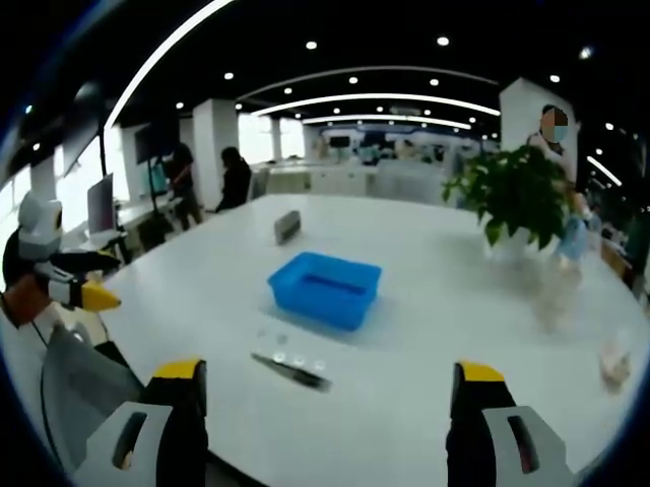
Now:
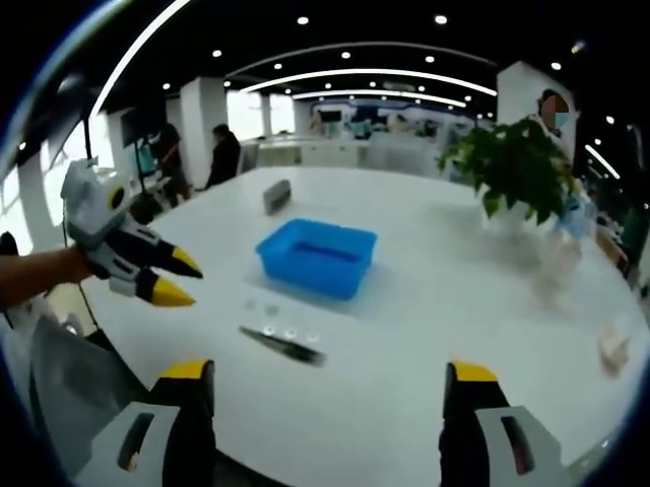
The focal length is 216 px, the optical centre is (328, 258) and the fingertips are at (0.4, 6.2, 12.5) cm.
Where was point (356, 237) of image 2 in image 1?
[362, 271]
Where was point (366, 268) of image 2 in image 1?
[371, 300]
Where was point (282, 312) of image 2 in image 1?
[292, 341]
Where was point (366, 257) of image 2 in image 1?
[371, 289]
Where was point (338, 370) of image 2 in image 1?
[343, 394]
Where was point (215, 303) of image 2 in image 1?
[229, 330]
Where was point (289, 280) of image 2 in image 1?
[299, 311]
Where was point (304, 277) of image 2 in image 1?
[312, 309]
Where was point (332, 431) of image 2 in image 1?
[336, 449]
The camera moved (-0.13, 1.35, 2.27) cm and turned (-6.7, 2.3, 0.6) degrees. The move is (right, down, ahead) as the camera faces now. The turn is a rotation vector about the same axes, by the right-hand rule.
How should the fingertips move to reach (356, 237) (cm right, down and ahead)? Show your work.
Same point in image 1: (362, 271)
Lens distortion: small
With the camera's turn undone = (362, 271) rotated by (6.7, -2.3, -0.6) degrees = (353, 245)
Parallax in y = 245 - 237 = 8 px, too small to triangulate
Estimated depth ≈ 37.2 cm
Right of the camera ≈ 5.0 cm
Down from the camera ≈ -3.6 cm
From the fingertips = (right, down, depth) - fingertips = (5.0, -3.6, 37.2) - (0.4, 6.2, 12.5) = (4.6, -9.8, 24.7) cm
If I closed now, would that point be between the fingertips? no
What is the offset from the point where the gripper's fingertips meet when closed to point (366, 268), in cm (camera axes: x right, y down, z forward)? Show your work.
Same point in image 1: (371, 300)
Lens distortion: small
With the camera's turn undone = (371, 300) rotated by (6.7, -2.3, -0.6) degrees = (362, 274)
Parallax in y = 274 - 268 = 6 px, too small to triangulate
Estimated depth ≈ 33.2 cm
Right of the camera = (x - centre x) * depth / focal length = (366 - 328) * 33.2 / 216 = 5.8 cm
Down from the camera = (y - centre y) * depth / focal length = (268 - 258) * 33.2 / 216 = 1.5 cm
From the fingertips = (right, down, depth) - fingertips = (5.8, 1.5, 33.2) - (0.4, 6.2, 12.5) = (5.4, -4.7, 20.7) cm
If I closed now, would that point be between the fingertips? no
